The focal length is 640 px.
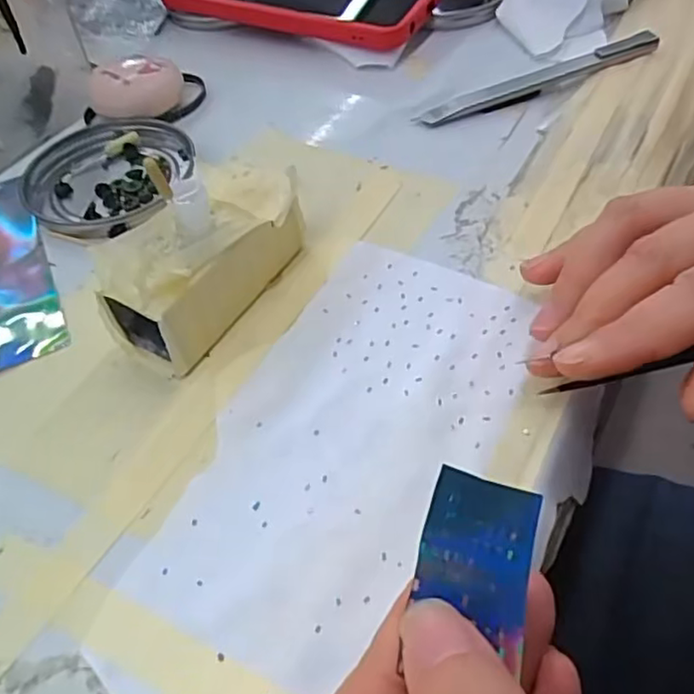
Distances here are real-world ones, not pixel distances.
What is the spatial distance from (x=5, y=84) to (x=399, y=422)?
26.0 cm

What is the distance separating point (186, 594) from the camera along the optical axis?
0.591ft

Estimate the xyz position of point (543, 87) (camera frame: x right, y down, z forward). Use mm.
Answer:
(98, -130, 318)

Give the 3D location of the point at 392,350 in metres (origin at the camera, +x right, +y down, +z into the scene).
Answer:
(0.016, 0.001, 0.229)

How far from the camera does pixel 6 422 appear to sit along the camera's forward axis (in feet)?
0.730

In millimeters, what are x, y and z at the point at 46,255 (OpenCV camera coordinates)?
(-130, -40, 276)

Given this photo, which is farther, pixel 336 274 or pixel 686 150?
pixel 686 150

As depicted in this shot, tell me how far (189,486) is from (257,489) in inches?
0.87

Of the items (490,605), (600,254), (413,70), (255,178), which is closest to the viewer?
(490,605)

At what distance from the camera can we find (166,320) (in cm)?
20.8

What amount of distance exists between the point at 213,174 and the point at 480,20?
0.222 metres

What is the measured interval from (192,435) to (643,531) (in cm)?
26.3

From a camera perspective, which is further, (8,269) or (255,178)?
(8,269)

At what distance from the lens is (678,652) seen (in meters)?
0.305

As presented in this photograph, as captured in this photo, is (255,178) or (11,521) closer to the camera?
(11,521)

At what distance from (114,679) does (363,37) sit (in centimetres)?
31.9

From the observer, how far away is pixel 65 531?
0.642ft

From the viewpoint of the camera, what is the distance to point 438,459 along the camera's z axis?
0.199 meters

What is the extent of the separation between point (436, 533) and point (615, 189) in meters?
0.193

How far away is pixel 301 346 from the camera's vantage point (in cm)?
23.2

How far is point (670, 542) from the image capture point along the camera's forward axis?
344 millimetres

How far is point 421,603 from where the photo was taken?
0.438ft

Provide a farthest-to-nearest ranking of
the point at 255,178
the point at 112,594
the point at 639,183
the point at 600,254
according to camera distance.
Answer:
the point at 639,183 > the point at 255,178 > the point at 600,254 > the point at 112,594
